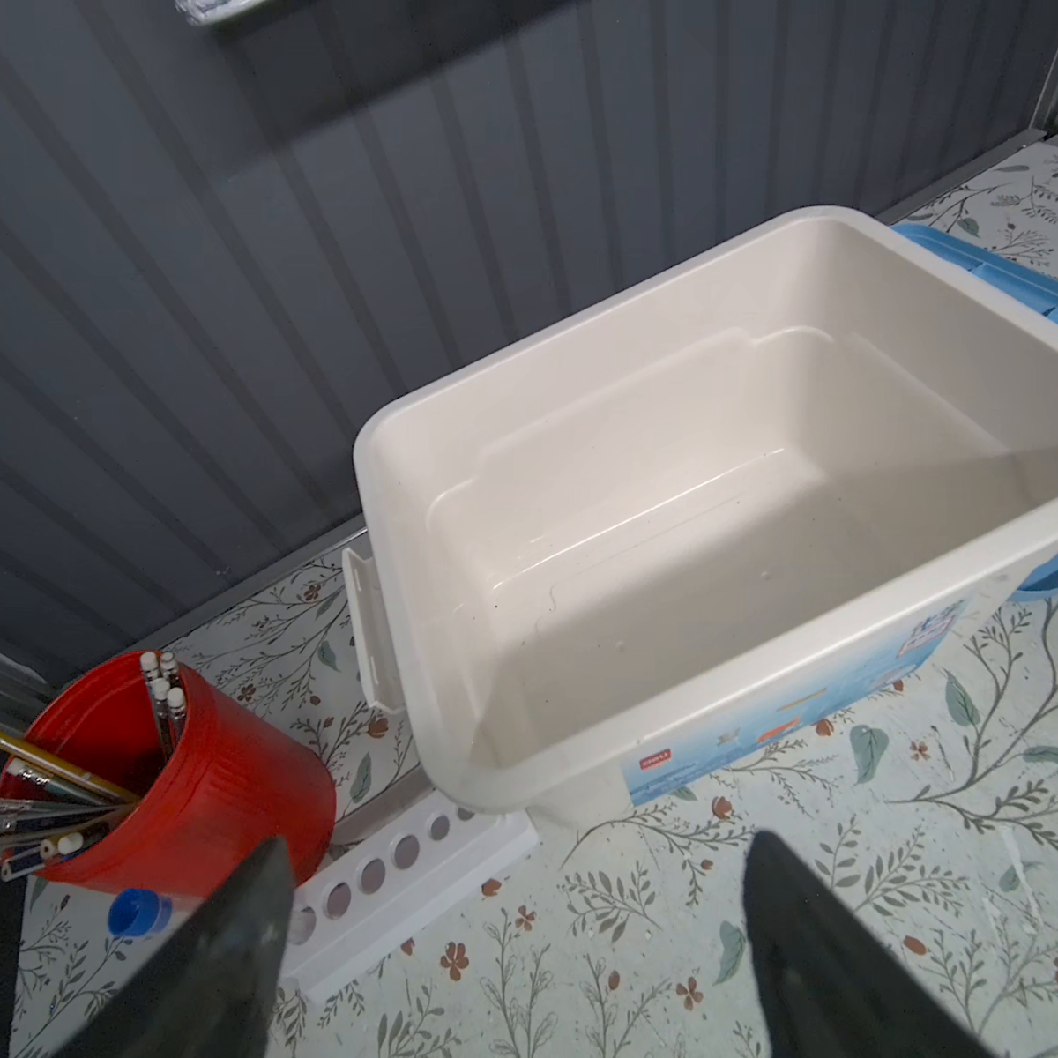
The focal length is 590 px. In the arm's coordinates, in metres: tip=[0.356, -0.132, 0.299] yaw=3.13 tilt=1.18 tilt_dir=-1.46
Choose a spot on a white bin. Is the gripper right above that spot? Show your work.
White bin: at (699, 512)
Spot straight below the gripper: (665, 1002)
Offset right in the picture ≈ 0.076 m
Offset up in the picture ≈ 0.283 m
Picture right, in the arm's axes = (cos(yaw), sin(yaw)) = (cos(3.13), sin(3.13)) = (-1.000, 0.012)
Picture up, in the arm's axes = (-sin(yaw), cos(yaw)) = (-0.012, -1.000)
Move = offset right × picture right + offset up × picture up = 0.076 × (-1.000, 0.012) + 0.283 × (-0.012, -1.000) = (-0.079, -0.282) m
Target = tip + move = (0.356, -0.132) + (-0.079, -0.282) = (0.277, -0.414) m
Length of the move = √((-0.079)² + (-0.282)²) = 0.293 m
Lined up (within 0.02 m)? 0.293 ≥ 0.02, so no
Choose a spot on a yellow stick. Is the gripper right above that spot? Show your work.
Yellow stick: at (40, 758)
Spot straight below the gripper: (665, 1002)
Offset right in the picture ≈ -0.294 m
Offset up in the picture ≈ 0.095 m
Picture right, in the arm's axes = (cos(yaw), sin(yaw)) = (cos(3.13), sin(3.13)) = (-1.000, 0.012)
Picture up, in the arm's axes = (-sin(yaw), cos(yaw)) = (-0.012, -1.000)
Move = offset right × picture right + offset up × picture up = -0.294 × (-1.000, 0.012) + 0.095 × (-0.012, -1.000) = (0.293, -0.099) m
Target = tip + move = (0.356, -0.132) + (0.293, -0.099) = (0.649, -0.231) m
Length of the move = √(0.293² + (-0.099)²) = 0.309 m
Lined up (within 0.02 m)? 0.309 ≥ 0.02, so no
